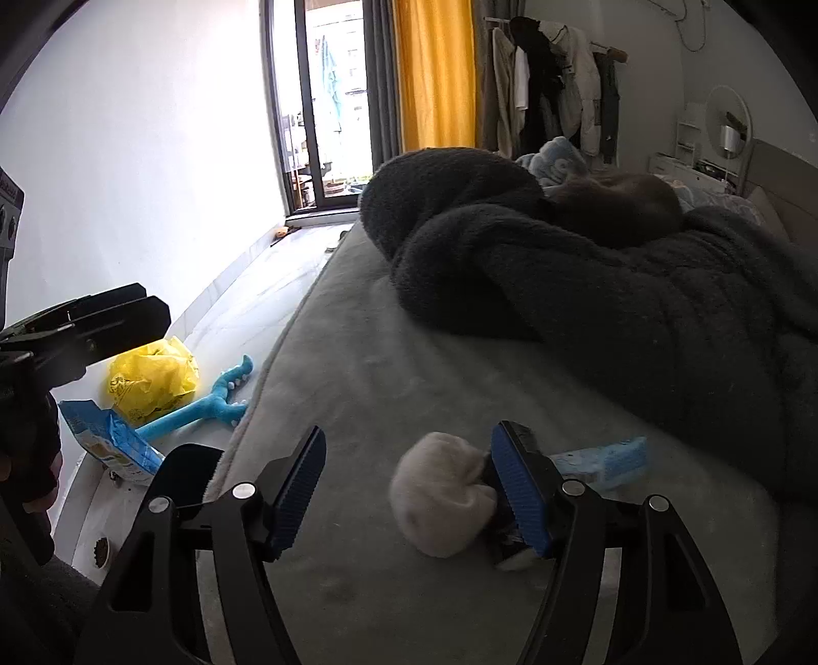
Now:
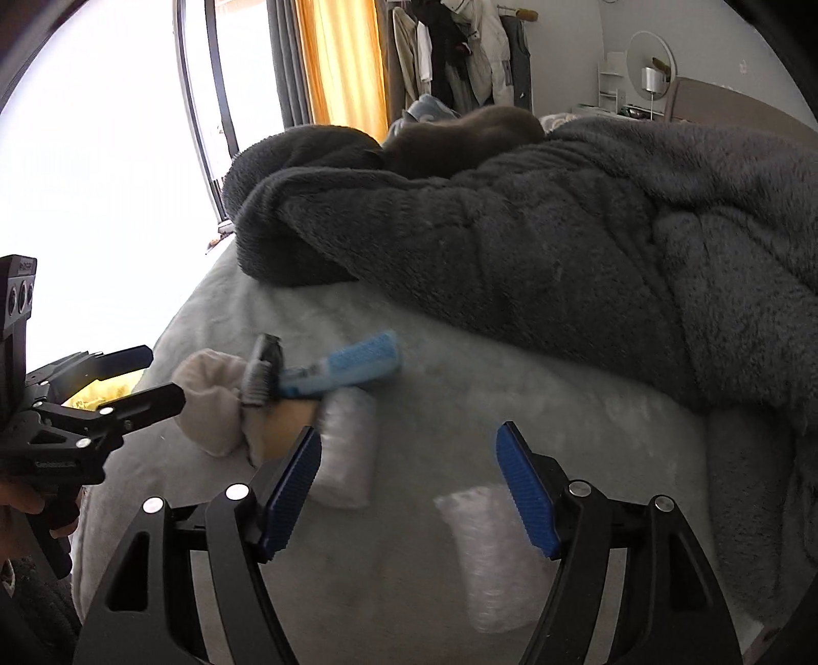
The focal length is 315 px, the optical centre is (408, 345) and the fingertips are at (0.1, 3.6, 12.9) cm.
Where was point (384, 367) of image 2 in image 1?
[639, 473]
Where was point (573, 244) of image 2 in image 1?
[740, 360]
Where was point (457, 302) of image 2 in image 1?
[650, 397]
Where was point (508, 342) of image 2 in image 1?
[676, 436]
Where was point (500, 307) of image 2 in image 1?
[682, 407]
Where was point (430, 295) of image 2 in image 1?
[631, 387]
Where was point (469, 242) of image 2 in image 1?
[671, 343]
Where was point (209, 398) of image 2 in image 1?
[472, 510]
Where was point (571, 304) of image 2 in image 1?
[732, 413]
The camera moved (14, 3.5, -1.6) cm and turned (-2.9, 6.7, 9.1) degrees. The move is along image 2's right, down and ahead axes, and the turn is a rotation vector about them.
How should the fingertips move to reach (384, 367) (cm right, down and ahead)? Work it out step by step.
Match in image 1: (639, 473)
Lens distortion: too large to triangulate
Estimated depth ≈ 16.9 cm
Right of the camera = (x − centre x) × depth ÷ focal length = (384 − 408) × 16.9 ÷ 315 = -1.3 cm
Down from the camera = (y − centre y) × depth ÷ focal length = (367 − 345) × 16.9 ÷ 315 = 1.2 cm
Offset = (right, down, depth) − fingertips = (-1.3, 1.2, 16.9) − (0.1, 3.6, 12.9) = (-1.4, -2.4, 4.0) cm
Between the fingers? no
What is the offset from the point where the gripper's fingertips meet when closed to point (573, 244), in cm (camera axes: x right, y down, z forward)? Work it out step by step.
Match in image 1: (740, 360)
Lens distortion: too large to triangulate
Estimated depth ≈ 19.7 cm
Right of the camera ≈ 12.0 cm
Down from the camera ≈ -7.3 cm
Offset = (right, down, depth) − fingertips = (12.0, -7.3, 19.7) − (0.1, 3.6, 12.9) = (11.9, -10.9, 6.8) cm
Between the fingers? no
